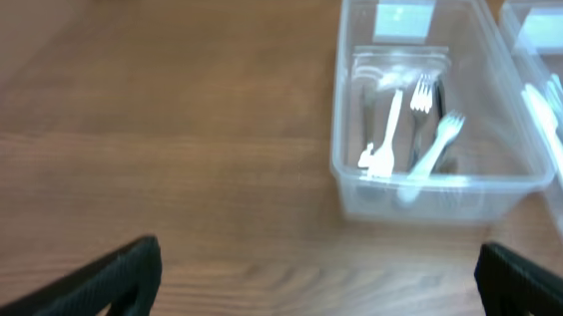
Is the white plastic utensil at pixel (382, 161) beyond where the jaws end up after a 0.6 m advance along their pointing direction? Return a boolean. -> False
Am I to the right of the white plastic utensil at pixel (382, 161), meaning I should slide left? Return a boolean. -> False
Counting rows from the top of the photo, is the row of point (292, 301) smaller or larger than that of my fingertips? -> Larger
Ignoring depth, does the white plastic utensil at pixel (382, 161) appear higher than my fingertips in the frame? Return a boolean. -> True
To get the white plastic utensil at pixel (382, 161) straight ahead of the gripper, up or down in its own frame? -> Down
